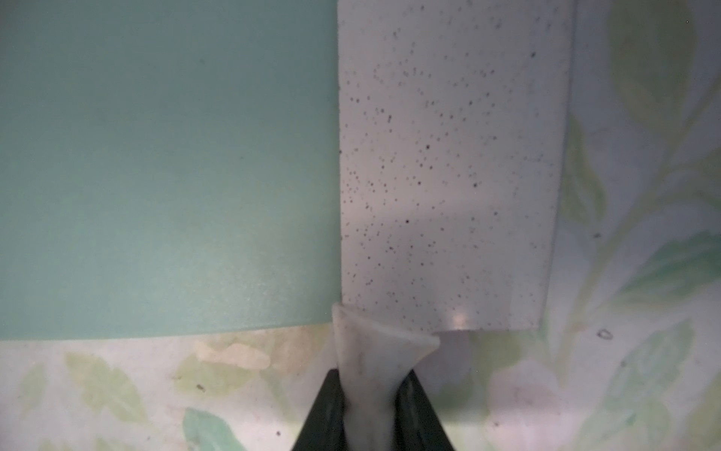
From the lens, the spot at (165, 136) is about 3.2 in away.
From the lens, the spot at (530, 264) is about 3.3 in away.
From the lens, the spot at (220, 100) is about 3.2 in away.
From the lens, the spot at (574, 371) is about 3.8 in away.
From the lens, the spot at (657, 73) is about 3.1 in away.
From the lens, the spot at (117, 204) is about 3.4 in away.
